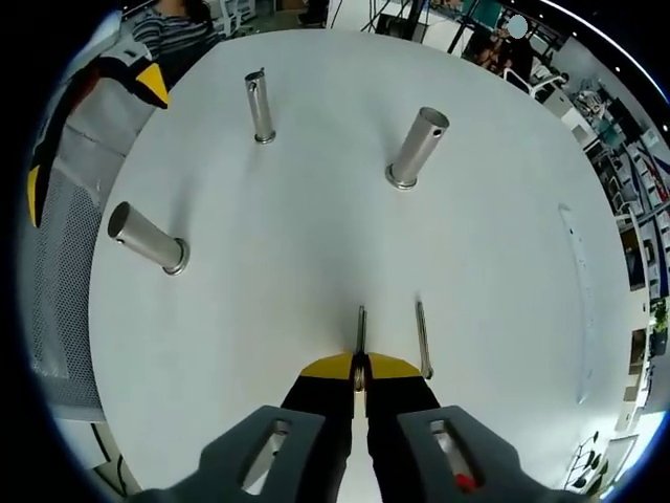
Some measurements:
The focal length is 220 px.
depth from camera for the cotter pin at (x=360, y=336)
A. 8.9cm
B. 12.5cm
B.
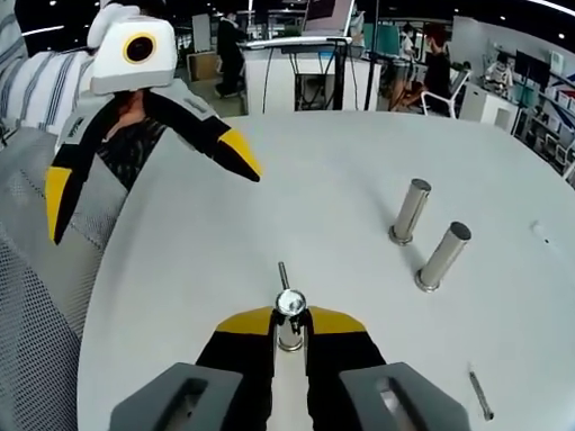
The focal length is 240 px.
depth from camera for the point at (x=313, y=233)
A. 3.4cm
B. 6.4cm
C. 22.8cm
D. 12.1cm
C.
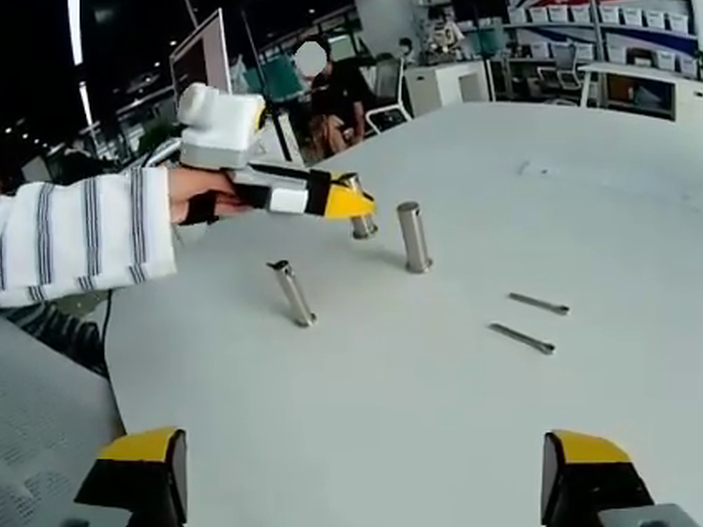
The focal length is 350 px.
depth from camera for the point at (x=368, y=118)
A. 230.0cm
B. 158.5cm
A.
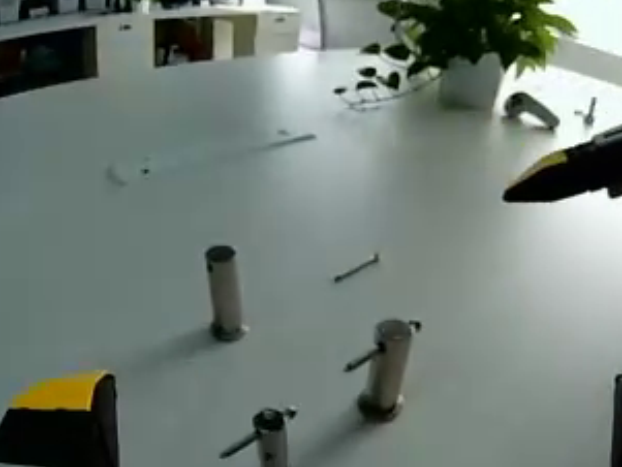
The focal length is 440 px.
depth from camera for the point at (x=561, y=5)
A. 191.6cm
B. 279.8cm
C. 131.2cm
A.
